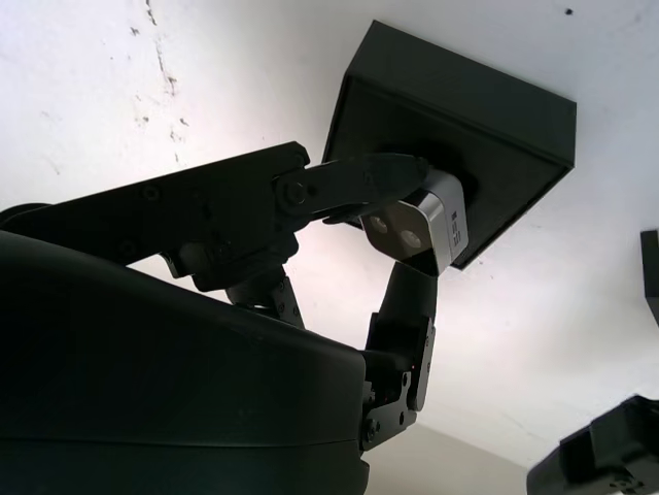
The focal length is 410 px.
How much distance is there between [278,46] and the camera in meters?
0.184

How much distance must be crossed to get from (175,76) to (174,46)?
0.020m

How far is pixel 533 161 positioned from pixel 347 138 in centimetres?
7.0

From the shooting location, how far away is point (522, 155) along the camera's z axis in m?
0.142

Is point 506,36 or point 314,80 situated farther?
point 314,80

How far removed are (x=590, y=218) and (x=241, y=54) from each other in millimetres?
192

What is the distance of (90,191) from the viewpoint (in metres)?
0.375

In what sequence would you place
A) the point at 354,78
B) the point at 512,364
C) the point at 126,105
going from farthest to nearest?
the point at 512,364, the point at 126,105, the point at 354,78

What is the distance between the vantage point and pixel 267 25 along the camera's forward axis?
17.6 cm

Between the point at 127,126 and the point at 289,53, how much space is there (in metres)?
0.152

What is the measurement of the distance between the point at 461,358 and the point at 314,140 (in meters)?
0.280

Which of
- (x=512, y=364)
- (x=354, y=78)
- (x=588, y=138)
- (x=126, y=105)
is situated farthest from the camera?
(x=512, y=364)

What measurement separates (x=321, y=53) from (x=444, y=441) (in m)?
0.668

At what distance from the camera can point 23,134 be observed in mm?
331

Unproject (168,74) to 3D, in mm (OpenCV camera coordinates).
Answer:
(-94, -96, 222)

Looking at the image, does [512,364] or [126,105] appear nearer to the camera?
[126,105]

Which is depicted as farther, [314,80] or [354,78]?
[314,80]

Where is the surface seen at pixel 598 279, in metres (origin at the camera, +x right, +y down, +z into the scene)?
(0.157, 0.019, 0.242)

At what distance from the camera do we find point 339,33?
16.8 centimetres

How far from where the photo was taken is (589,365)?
0.329m

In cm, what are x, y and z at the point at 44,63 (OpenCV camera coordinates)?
(-18.3, -11.5, 25.0)

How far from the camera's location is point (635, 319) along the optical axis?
0.854 ft

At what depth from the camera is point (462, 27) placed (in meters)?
0.150
